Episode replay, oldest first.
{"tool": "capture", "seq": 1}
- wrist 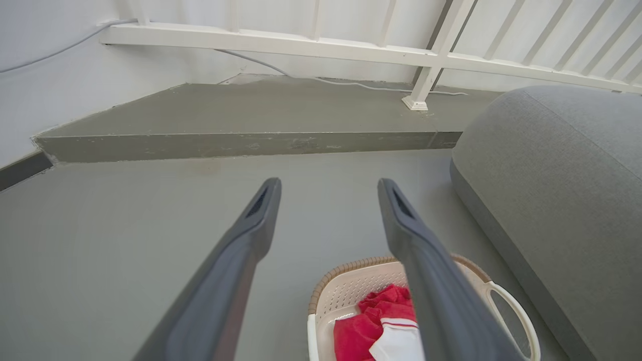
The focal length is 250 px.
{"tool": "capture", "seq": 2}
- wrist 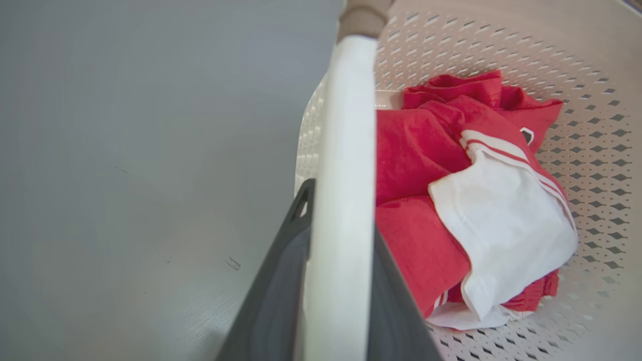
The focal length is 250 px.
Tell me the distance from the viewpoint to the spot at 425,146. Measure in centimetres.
Maybe 15 cm.
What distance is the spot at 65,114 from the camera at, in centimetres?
That's 29 cm.
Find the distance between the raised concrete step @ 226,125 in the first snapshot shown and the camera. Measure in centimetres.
60 cm or so.
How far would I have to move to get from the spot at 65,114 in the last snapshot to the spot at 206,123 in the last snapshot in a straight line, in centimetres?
Roughly 17 cm.
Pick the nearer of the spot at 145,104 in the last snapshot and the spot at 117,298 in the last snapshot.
Pretty sure it's the spot at 117,298 in the last snapshot.
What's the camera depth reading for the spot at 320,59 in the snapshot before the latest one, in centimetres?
Maybe 83 cm.
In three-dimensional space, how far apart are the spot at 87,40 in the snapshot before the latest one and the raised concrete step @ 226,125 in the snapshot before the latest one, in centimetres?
Straight line: 31 cm.
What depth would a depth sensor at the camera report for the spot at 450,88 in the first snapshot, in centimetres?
It's 100 cm away.
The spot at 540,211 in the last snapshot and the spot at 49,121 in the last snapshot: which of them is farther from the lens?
The spot at 49,121 in the last snapshot is further.
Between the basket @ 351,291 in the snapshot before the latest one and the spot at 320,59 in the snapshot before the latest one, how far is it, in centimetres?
74 cm
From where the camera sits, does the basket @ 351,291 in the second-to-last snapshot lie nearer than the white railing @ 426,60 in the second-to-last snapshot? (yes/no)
Yes
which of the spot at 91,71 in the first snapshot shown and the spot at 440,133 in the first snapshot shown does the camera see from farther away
That's the spot at 440,133 in the first snapshot shown.
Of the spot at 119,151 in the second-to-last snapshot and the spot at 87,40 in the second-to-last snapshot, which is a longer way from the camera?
The spot at 119,151 in the second-to-last snapshot is farther.
